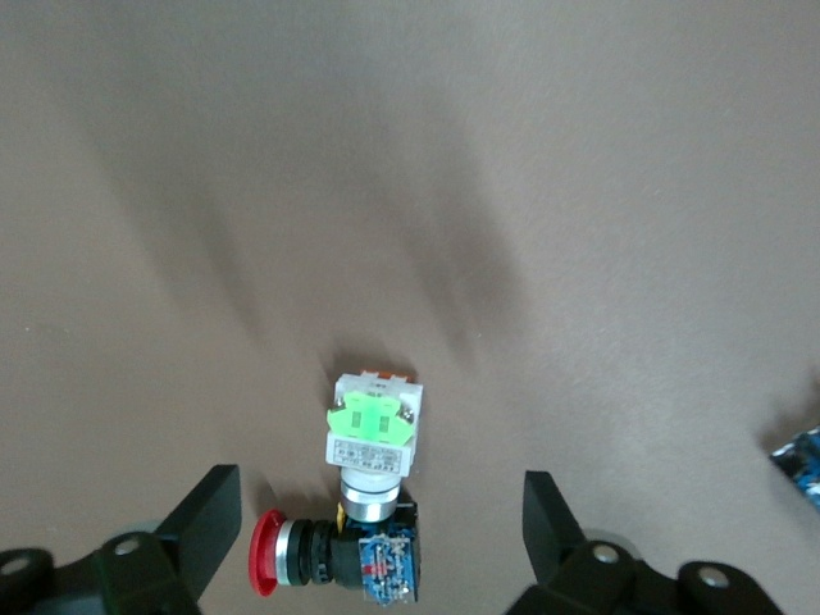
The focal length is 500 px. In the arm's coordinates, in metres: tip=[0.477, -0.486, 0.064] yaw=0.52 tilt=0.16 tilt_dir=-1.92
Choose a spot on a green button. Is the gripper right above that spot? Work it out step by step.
Green button: pixel (373, 442)
Where the gripper would land: (401, 443)
Error right in the image ≈ -0.013 m
Error up in the image ≈ 0.000 m
Image right, in the arm's axes = (cos(yaw), sin(yaw)) = (cos(0.52), sin(0.52)) = (0.868, 0.497)
Image up, in the arm's axes = (-sin(yaw), cos(yaw)) = (-0.497, 0.868)
Move = error right * image right + error up * image up = -0.013 * (0.868, 0.497) + 0.000 * (-0.497, 0.868) = (-0.011, -0.006) m
Goal = tip + move = (0.477, -0.486) + (-0.011, -0.006) = (0.466, -0.492) m
Distance to move = sqrt((-0.011)^2 + (-0.006)^2) = 0.013 m
Lined up (within 0.02 m)? 0.013 < 0.02, so yes
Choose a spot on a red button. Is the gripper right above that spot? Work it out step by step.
Red button: pixel (337, 557)
Where the gripper would land: (401, 443)
Error right in the image ≈ -0.032 m
Error up in the image ≈ -0.059 m
Image right, in the arm's axes = (cos(yaw), sin(yaw)) = (cos(0.52), sin(0.52)) = (0.868, 0.497)
Image up, in the arm's axes = (-sin(yaw), cos(yaw)) = (-0.497, 0.868)
Move = error right * image right + error up * image up = -0.032 * (0.868, 0.497) + (-0.059) * (-0.497, 0.868) = (0.002, -0.067) m
Goal = tip + move = (0.477, -0.486) + (0.002, -0.067) = (0.479, -0.553) m
Distance to move = sqrt(0.002^2 + (-0.067)^2) = 0.067 m
Lined up (within 0.02 m)? 0.067 >= 0.02, so no
